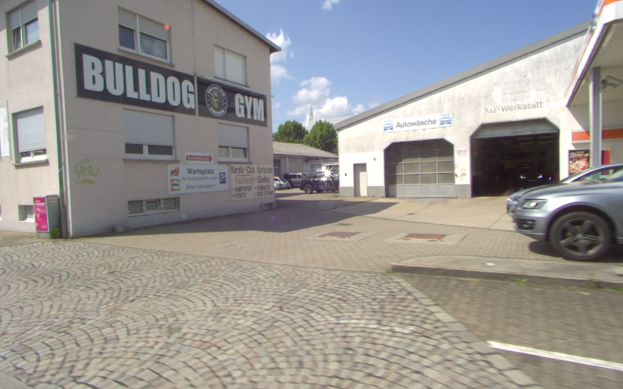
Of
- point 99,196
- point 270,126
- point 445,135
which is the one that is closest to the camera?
point 99,196

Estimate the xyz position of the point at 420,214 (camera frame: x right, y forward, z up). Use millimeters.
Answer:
(4245, 14861, -739)

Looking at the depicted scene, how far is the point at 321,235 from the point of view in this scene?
926cm

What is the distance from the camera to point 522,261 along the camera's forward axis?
5.42m

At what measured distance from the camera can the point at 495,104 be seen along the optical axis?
19728 mm

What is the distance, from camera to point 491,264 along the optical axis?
535 cm

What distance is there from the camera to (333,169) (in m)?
57.2

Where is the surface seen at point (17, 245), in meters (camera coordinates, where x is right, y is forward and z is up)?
(-7.28, 9.15, -1.20)

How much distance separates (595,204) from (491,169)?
99.6 feet

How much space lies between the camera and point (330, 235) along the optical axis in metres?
9.35

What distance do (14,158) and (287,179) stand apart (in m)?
40.1

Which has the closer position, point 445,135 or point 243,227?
point 243,227

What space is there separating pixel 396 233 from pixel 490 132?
551 inches

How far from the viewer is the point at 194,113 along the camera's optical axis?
544 inches

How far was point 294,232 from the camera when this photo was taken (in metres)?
10.4

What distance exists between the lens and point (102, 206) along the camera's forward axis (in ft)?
35.3

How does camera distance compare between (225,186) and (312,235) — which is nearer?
(312,235)

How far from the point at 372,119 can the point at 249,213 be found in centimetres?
1099

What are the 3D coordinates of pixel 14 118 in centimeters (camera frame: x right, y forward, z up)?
(-923, 1150, 226)

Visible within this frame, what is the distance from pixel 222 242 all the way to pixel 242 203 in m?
7.34

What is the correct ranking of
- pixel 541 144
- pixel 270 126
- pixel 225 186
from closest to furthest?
pixel 225 186, pixel 270 126, pixel 541 144

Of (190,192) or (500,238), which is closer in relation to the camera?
(500,238)

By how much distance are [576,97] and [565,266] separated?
16696 millimetres
